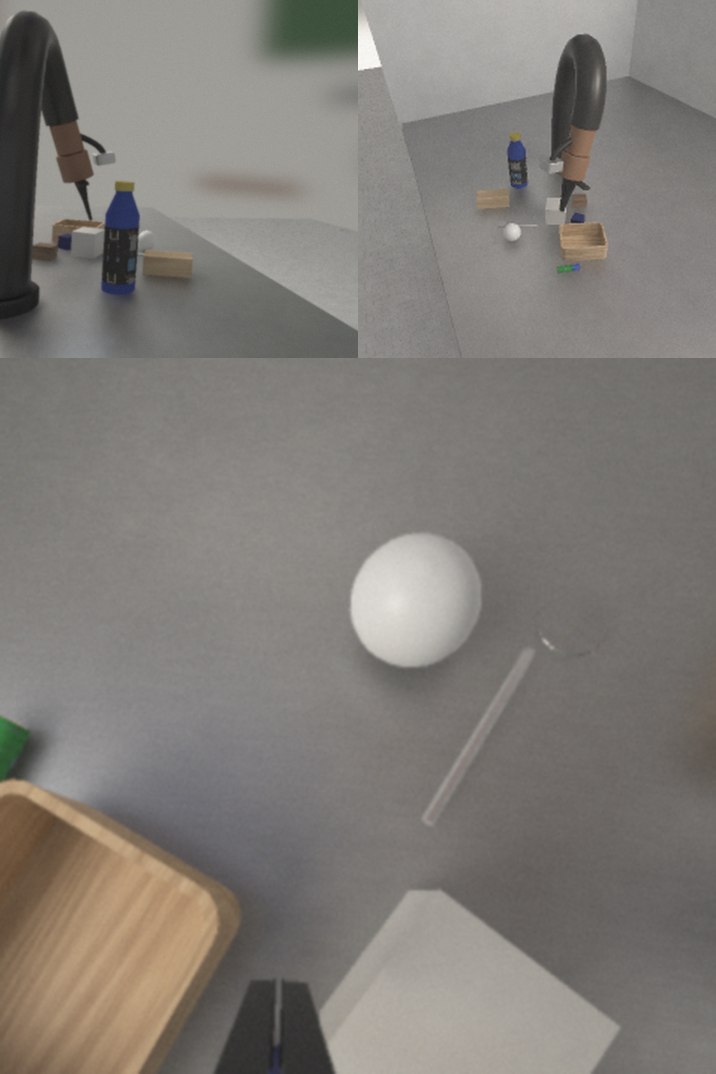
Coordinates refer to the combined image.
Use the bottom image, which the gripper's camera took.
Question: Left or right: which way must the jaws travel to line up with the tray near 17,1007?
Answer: left

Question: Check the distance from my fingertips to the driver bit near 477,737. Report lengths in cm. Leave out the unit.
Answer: 11.5

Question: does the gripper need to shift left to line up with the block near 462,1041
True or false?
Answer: false

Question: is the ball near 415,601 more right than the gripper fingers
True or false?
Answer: true

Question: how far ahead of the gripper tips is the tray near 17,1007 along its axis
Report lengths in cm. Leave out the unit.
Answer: 5.7

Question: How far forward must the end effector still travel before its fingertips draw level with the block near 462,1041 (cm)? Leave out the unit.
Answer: 0.6

